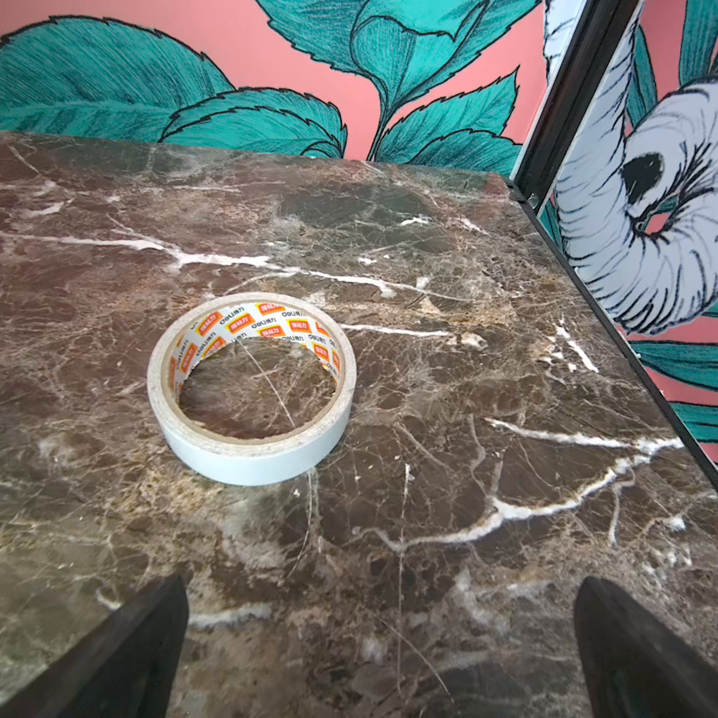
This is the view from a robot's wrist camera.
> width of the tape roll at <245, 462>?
My estimate is 3 in.
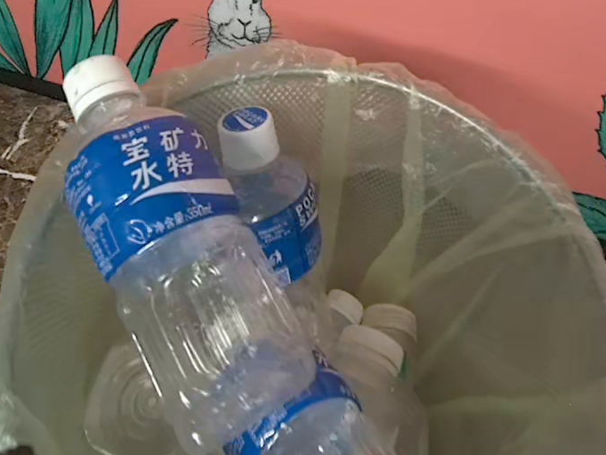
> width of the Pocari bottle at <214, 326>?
My estimate is 2 in.
